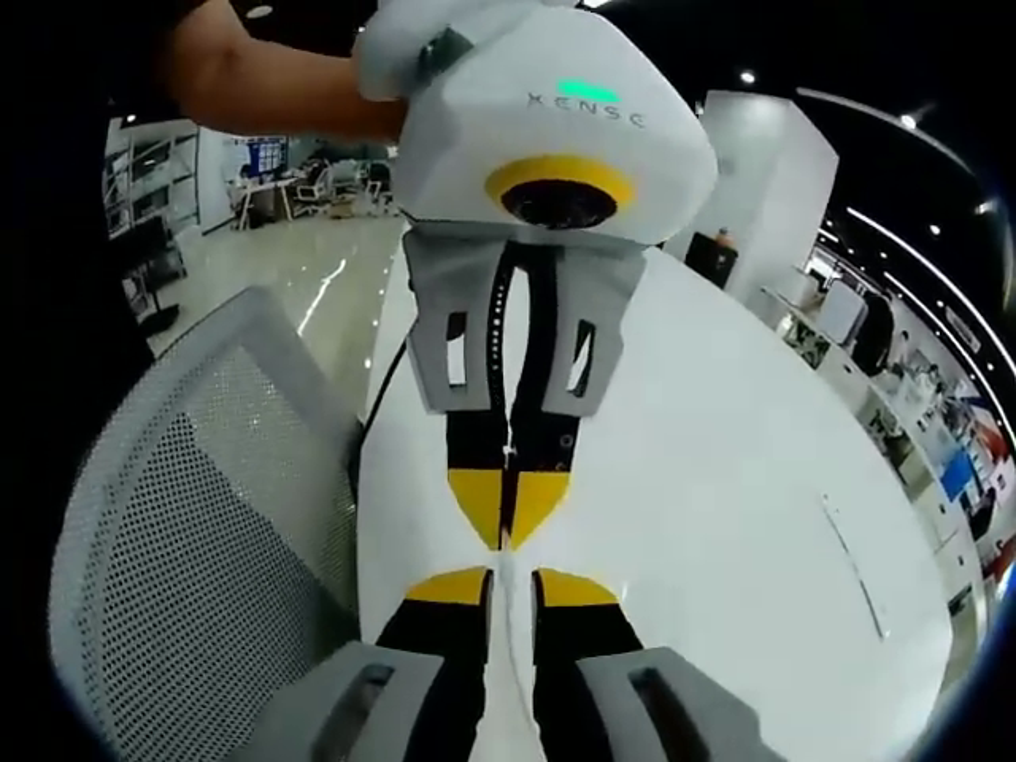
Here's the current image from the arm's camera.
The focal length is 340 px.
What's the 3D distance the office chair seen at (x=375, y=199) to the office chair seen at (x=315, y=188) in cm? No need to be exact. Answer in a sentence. The distance from the office chair seen at (x=375, y=199) to the office chair seen at (x=315, y=188) is 99 centimetres.
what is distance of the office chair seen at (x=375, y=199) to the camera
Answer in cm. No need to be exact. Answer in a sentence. Along the camera's viewing axis, the office chair seen at (x=375, y=199) is 400 centimetres out.
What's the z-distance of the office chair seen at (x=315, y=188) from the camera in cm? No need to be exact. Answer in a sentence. Relative to the camera, the office chair seen at (x=315, y=188) sits at a depth of 354 centimetres.
